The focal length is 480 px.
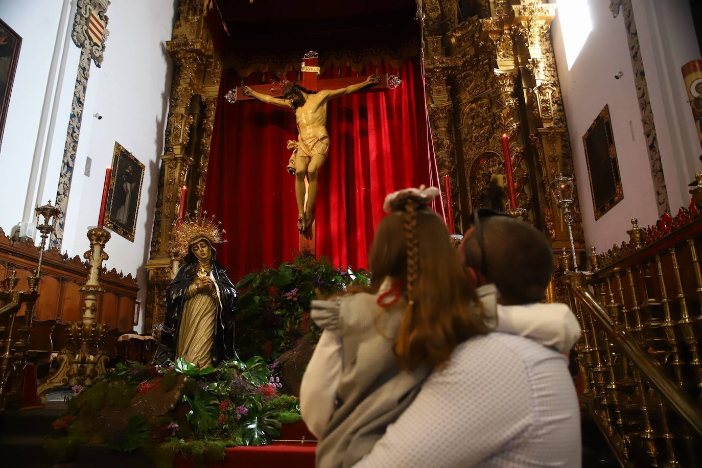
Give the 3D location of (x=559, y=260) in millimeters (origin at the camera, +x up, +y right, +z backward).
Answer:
(-292, 2318, -5352)

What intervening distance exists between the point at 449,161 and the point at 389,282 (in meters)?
6.47

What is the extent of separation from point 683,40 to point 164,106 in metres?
7.44

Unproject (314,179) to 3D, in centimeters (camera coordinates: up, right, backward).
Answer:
(76, -51, -667)

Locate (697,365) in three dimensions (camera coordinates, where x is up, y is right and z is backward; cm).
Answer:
(-70, 184, -256)

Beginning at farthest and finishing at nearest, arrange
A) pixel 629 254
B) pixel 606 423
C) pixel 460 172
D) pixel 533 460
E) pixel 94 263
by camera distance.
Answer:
pixel 460 172
pixel 94 263
pixel 629 254
pixel 606 423
pixel 533 460

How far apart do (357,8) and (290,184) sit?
9.88 feet

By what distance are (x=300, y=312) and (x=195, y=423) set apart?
177cm

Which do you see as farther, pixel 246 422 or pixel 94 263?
pixel 94 263

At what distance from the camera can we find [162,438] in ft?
10.4

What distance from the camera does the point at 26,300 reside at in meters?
4.00

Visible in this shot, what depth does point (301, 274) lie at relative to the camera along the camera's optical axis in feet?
16.8

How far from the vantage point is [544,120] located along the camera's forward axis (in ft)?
21.7

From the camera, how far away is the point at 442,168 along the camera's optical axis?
7.36 metres

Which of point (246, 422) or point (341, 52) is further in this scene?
point (341, 52)

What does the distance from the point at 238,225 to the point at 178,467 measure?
497 cm

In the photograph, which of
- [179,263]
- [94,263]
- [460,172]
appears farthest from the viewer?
[460,172]

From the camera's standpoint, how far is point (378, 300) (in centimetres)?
117

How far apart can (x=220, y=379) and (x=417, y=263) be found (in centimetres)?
308

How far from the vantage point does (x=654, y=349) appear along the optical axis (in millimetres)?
3582

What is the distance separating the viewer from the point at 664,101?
170 inches

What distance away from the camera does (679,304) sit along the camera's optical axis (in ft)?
10.2

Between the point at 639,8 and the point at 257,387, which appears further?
the point at 639,8
